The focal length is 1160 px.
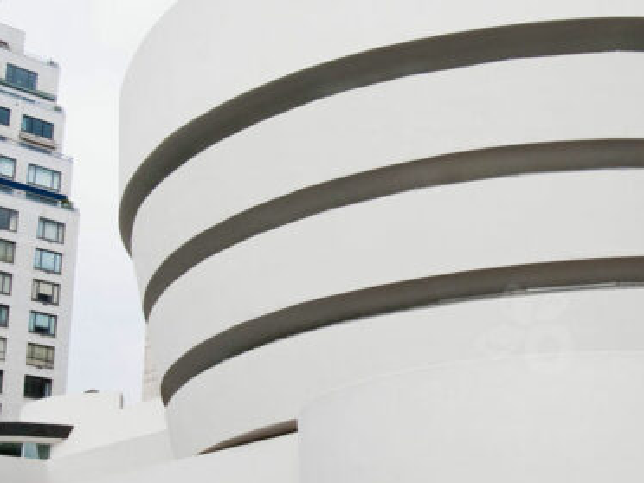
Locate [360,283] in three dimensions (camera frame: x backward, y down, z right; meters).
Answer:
(-34.61, 1.24, 1.20)

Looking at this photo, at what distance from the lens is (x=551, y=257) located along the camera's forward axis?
104ft

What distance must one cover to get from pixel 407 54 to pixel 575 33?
5.09 m

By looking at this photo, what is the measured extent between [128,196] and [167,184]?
4.54 meters

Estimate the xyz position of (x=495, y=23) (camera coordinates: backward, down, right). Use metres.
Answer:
(-33.25, -6.24, 5.01)

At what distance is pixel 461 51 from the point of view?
34816 millimetres

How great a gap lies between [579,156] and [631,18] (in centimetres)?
415

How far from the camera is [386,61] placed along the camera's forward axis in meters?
35.6

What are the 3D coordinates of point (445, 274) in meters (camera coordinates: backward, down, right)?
(-33.13, 0.93, 3.57)

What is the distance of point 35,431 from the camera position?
5933 cm

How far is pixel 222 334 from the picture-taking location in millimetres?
39731

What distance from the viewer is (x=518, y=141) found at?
32642 millimetres

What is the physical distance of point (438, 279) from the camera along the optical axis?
3374 cm

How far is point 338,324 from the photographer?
1416 inches

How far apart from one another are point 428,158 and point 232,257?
828 centimetres

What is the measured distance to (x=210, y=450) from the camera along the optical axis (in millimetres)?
42579
